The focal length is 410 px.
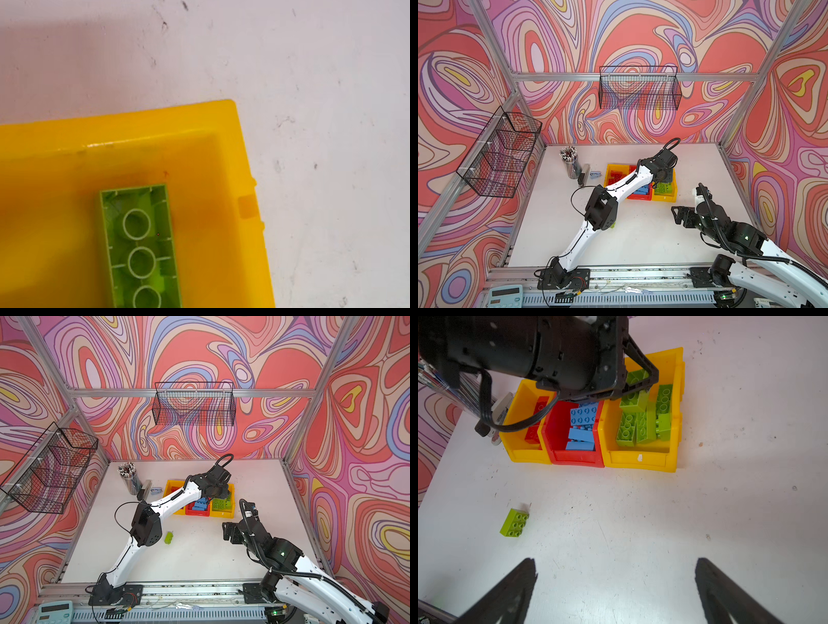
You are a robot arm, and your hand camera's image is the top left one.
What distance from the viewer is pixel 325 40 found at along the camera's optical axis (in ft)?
0.91

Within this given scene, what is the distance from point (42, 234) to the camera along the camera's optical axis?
6.79 inches

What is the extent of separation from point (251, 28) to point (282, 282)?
137 millimetres

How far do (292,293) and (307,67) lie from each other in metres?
0.13

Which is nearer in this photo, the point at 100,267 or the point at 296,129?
the point at 100,267

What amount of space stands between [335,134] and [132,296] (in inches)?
6.32

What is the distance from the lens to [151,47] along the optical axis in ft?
0.74

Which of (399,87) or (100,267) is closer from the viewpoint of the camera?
(100,267)

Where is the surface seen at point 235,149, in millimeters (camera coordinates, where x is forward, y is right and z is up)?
(141, 9, 1)

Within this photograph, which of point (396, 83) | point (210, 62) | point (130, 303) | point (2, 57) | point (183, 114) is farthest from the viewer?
point (396, 83)

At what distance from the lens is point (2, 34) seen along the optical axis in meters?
0.19

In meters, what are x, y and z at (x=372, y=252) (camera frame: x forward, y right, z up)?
(0.259, 0.099, -0.058)

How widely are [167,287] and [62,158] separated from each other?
83 millimetres

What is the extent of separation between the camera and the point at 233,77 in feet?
0.80

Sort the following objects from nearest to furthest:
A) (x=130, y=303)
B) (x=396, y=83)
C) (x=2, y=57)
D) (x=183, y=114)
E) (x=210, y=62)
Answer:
(x=183, y=114) < (x=130, y=303) < (x=2, y=57) < (x=210, y=62) < (x=396, y=83)

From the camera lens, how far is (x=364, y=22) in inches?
11.55

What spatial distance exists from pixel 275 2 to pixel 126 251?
17.1 centimetres

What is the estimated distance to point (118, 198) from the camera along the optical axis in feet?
0.57

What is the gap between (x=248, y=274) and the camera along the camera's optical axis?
0.440ft

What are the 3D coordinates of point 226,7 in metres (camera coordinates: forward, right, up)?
(0.250, 0.009, 0.076)

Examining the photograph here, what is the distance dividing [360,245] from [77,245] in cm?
17.0

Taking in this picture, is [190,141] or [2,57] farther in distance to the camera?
[2,57]

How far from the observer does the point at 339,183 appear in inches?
10.19
